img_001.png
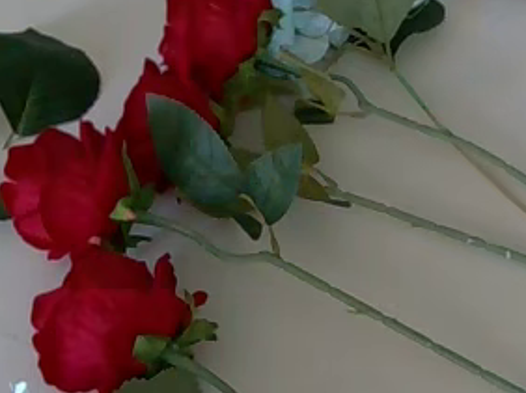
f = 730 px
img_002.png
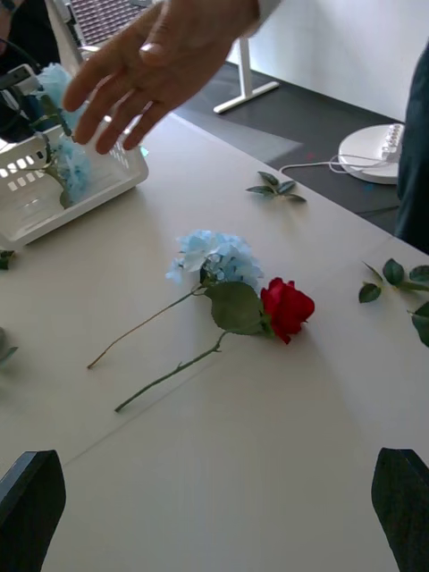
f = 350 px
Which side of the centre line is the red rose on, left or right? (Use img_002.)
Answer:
right
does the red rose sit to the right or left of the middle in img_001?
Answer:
left
